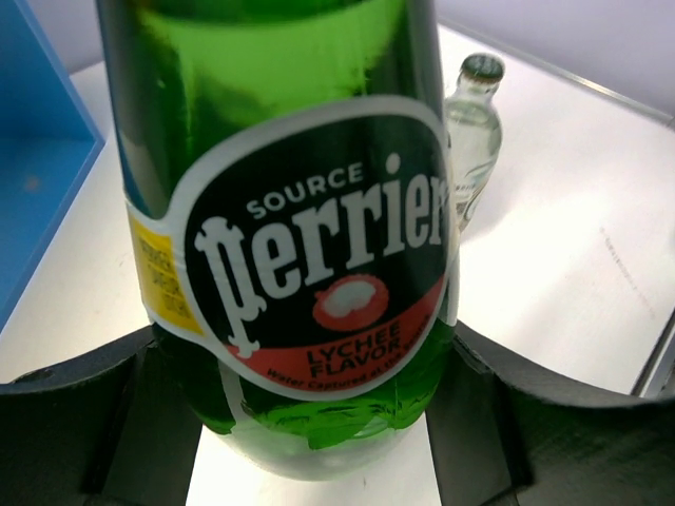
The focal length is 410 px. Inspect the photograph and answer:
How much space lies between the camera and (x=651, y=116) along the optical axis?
21.35 inches

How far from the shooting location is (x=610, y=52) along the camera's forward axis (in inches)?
22.24

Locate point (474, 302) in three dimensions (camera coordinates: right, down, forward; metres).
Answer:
(0.120, 0.040, 0.359)

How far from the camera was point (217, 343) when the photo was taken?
0.072m

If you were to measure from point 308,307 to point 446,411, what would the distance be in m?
0.062

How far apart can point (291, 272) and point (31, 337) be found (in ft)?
1.199

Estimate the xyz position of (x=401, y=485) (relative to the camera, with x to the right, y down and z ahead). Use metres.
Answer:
(0.044, 0.156, 0.278)

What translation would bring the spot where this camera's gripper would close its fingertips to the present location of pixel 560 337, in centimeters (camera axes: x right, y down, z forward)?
(19.3, 5.1, 19.2)

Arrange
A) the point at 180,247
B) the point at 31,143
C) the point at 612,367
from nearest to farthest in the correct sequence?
the point at 180,247 < the point at 612,367 < the point at 31,143

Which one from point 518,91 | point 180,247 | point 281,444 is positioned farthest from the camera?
point 518,91

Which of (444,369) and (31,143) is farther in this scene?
(31,143)

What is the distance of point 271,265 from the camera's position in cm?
6.4

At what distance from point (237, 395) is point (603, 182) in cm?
49.3

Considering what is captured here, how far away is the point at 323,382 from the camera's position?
0.075 metres

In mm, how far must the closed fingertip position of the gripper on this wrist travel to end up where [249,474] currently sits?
193

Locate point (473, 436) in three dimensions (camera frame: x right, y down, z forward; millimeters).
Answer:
(29, 39, 87)

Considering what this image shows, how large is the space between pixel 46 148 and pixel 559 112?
601 mm

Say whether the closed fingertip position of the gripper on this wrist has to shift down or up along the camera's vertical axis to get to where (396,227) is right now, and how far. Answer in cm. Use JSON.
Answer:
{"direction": "up", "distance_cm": 2.2}

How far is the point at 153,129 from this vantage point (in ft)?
0.197

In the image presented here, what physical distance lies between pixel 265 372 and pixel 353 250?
2.7 centimetres

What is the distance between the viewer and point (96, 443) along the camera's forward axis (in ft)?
0.233

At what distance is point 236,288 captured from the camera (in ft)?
0.214

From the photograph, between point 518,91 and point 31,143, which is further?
point 518,91

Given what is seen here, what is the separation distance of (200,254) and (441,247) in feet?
0.142

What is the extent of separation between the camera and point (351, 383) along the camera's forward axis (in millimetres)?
77

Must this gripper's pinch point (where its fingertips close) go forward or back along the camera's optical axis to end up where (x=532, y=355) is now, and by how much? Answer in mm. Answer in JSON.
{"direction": "forward", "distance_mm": 183}

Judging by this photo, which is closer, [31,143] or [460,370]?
[460,370]
